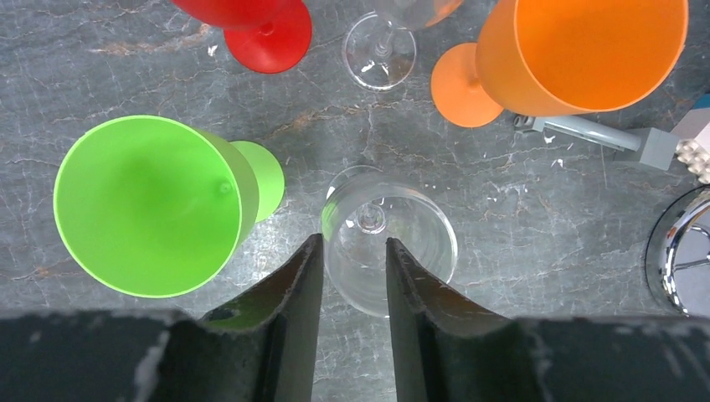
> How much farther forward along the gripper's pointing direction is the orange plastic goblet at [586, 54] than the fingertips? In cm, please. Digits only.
12.2
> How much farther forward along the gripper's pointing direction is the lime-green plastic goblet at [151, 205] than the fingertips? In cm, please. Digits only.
5.5
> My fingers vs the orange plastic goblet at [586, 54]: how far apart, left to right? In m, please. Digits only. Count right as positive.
+0.137
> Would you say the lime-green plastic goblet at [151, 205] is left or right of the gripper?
left
